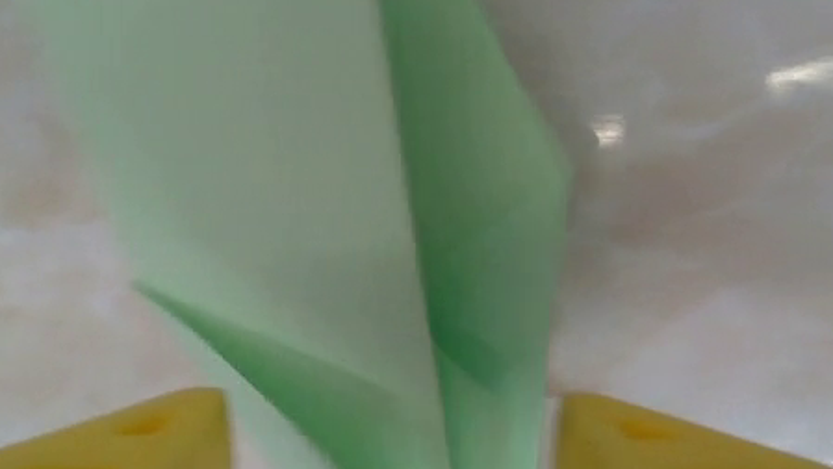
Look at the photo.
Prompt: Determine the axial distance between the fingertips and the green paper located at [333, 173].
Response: 6 cm

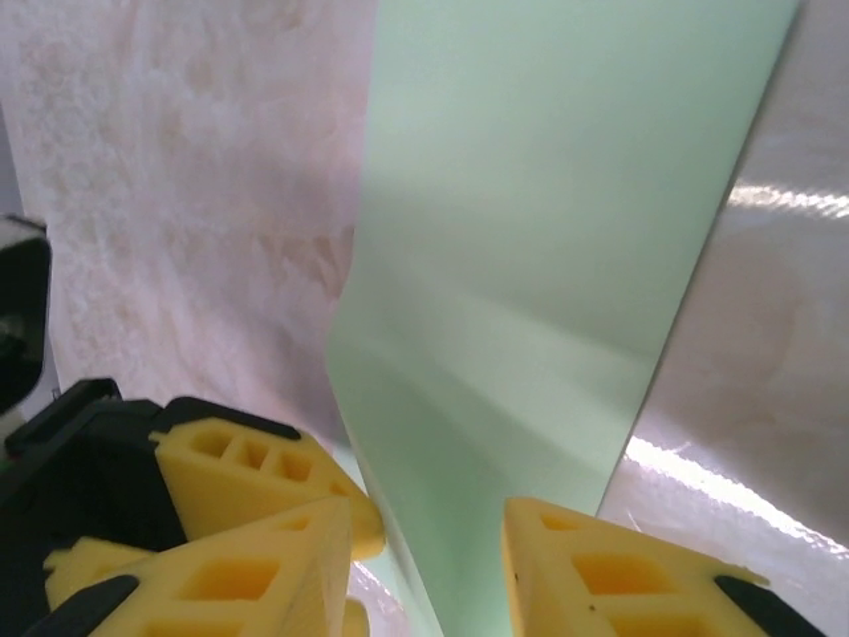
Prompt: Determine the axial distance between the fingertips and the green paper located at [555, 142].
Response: 4 cm

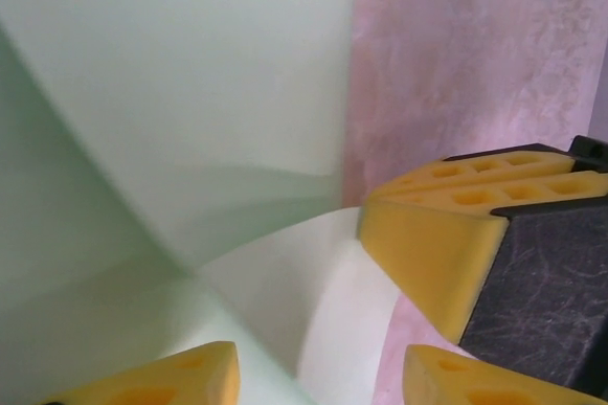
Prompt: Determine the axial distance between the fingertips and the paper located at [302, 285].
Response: 4 cm

